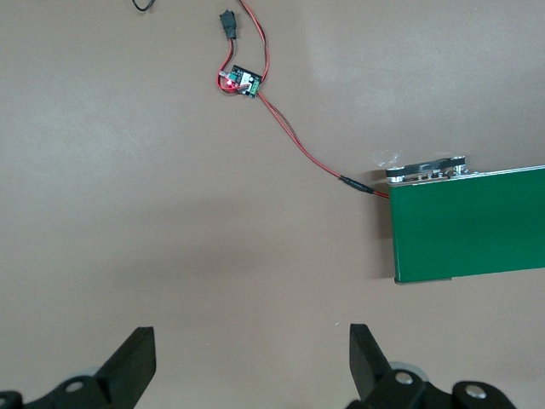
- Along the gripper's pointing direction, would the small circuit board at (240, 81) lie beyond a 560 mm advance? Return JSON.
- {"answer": false}
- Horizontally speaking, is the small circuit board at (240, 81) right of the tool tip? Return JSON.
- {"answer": false}
